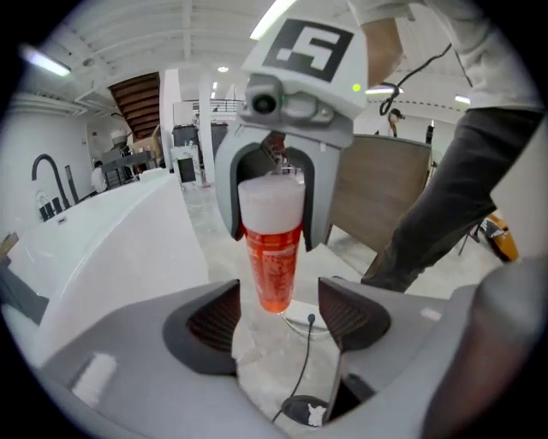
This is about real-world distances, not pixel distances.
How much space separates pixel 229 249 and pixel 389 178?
0.990m

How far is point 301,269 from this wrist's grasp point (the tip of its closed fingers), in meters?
0.672

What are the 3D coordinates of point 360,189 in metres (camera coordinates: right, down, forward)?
(0.423, -0.147, 0.591)

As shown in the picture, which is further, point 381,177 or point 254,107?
point 381,177

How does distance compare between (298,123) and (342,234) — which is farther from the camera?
(342,234)

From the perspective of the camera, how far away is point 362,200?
593mm

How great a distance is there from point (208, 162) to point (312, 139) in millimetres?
2790

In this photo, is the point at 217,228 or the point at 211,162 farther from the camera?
the point at 211,162

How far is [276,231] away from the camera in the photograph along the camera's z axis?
11.9 centimetres

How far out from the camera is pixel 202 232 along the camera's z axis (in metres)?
0.989

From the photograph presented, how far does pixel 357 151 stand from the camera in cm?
54.2

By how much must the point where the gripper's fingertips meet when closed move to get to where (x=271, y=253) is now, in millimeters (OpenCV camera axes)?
(-15, -17, 17)

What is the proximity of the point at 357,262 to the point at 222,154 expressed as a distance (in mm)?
934

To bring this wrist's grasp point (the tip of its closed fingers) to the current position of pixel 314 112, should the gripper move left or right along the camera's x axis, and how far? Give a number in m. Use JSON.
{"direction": "right", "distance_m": 0.025}

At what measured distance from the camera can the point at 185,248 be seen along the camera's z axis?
15.73 inches

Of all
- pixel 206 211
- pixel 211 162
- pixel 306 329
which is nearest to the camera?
pixel 306 329

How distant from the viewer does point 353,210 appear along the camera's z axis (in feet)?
2.162

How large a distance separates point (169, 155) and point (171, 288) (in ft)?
9.899

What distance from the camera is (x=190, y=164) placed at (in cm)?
184.6

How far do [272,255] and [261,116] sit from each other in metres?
0.137

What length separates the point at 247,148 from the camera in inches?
4.73

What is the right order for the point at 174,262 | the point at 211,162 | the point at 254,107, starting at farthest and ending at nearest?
the point at 211,162
the point at 174,262
the point at 254,107

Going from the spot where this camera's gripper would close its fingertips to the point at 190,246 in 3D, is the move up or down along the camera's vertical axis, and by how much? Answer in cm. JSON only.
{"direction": "down", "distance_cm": 6.7}

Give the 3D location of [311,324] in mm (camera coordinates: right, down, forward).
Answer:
(133, 426, 417)

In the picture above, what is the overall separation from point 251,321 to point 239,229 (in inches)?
21.42

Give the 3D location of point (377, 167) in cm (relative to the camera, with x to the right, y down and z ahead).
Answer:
(45.3, -22.8, 48.2)

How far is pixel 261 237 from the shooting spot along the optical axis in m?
0.122
